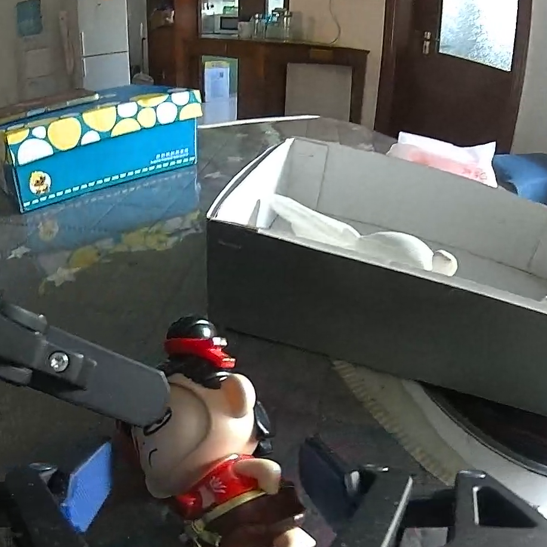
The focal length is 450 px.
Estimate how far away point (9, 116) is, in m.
0.395
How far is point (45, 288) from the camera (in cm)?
30.6
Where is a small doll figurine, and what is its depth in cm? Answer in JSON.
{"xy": [239, 510], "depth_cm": 11.7}
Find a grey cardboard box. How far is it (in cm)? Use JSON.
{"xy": [482, 332], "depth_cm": 19.5}
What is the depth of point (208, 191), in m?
0.442
